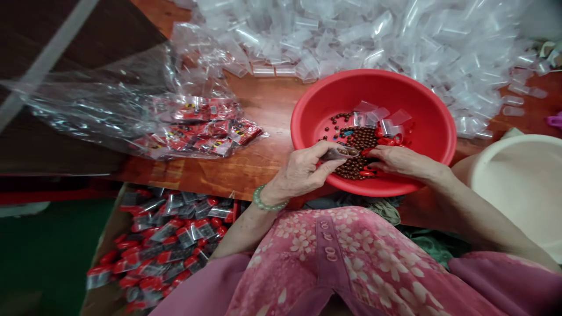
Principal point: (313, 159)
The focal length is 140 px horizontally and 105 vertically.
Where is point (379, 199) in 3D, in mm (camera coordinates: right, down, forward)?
(153, 122, 327)

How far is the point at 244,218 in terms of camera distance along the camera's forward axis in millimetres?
213

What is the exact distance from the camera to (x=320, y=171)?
188 mm

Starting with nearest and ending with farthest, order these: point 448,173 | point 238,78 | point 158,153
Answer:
point 448,173 → point 158,153 → point 238,78

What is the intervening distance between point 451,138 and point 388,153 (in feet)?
0.474

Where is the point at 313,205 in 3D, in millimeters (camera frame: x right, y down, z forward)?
(0, 147, 337)

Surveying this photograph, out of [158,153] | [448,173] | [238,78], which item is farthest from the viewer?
[238,78]

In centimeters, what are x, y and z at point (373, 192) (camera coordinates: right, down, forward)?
(10.1, 7.4, 23.9)

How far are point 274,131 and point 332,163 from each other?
0.234m

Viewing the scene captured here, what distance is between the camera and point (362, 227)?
219 millimetres

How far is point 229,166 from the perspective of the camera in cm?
34.1

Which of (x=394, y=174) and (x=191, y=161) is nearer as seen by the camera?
(x=394, y=174)

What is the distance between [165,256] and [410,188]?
0.646 meters

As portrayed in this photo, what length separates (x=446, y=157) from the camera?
277 mm

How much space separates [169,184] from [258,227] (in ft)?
0.911

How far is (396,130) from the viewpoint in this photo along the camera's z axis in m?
0.370

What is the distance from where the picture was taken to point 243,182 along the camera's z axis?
340 mm

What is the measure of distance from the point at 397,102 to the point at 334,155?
283 mm

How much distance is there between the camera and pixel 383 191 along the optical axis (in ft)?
0.797

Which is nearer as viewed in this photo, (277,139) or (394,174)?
(394,174)

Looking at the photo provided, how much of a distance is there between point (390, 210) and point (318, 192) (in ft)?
0.582

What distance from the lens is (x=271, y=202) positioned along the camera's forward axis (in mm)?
189
